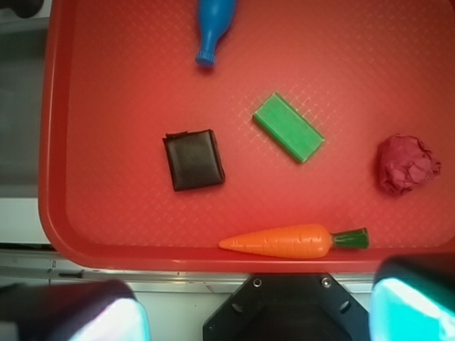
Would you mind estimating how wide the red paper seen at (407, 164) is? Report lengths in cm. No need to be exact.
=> About 5 centimeters.
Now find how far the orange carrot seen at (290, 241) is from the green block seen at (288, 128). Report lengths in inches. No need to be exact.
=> About 4 inches.
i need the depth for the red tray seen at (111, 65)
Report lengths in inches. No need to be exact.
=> About 10 inches.
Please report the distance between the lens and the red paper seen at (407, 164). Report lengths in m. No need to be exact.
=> 0.23 meters from the camera.
